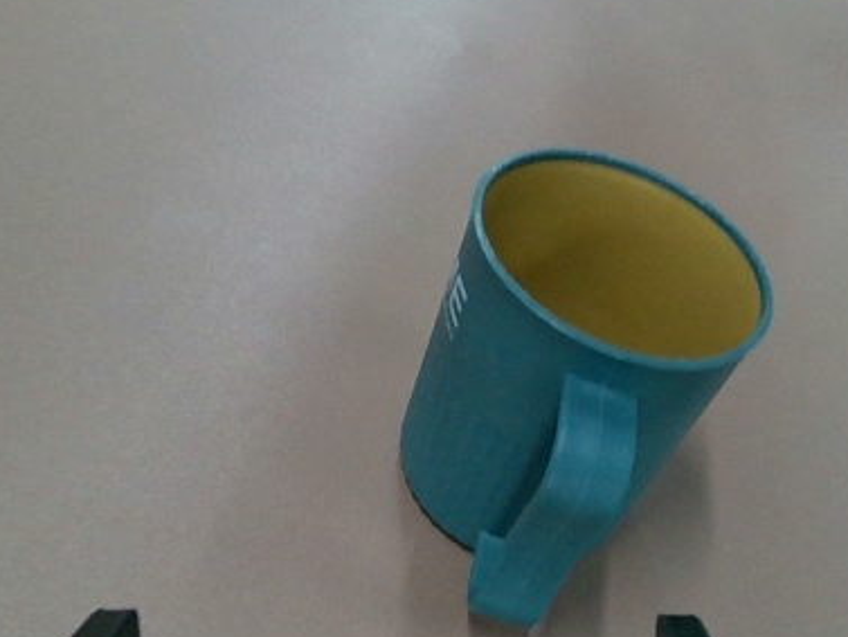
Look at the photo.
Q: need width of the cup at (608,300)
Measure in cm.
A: 6.9
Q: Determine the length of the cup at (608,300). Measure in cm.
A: 11.9
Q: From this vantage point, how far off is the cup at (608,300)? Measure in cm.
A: 27.1
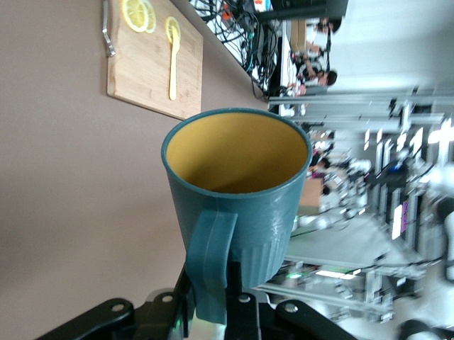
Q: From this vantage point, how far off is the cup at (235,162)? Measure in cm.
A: 18.8
